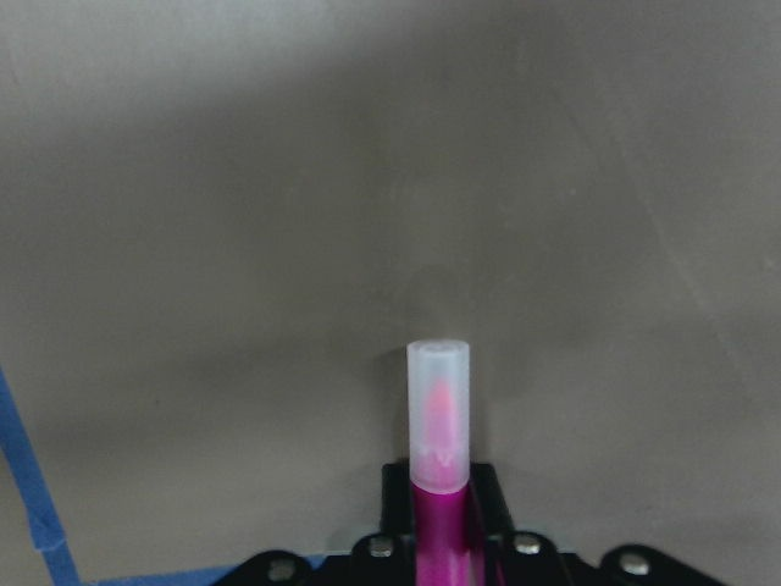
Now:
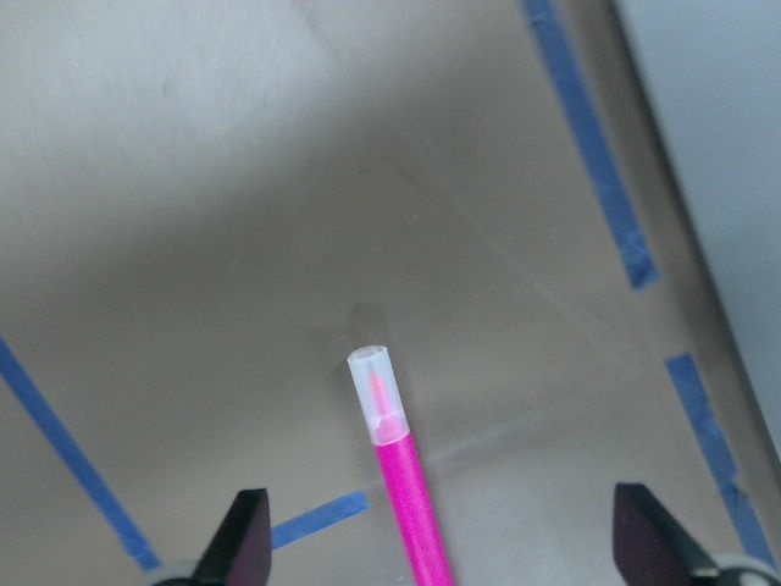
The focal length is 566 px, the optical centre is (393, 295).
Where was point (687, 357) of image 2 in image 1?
out of view
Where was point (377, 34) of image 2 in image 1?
out of view
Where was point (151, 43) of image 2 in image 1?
out of view
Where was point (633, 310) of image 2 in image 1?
out of view
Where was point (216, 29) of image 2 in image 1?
out of view
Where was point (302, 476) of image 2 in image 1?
[296, 495]
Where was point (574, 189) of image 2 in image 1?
out of view
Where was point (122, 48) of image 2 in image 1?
out of view
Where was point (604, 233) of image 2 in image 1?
out of view
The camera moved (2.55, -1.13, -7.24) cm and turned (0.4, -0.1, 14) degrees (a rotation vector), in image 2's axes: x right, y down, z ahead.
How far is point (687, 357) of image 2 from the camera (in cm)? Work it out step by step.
Match in image 1: out of view, so can't triangulate
Depth by eye ≈ 21.9 cm
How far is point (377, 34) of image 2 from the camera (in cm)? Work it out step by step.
Match in image 1: out of view, so can't triangulate
Depth by eye ≈ 19.5 cm
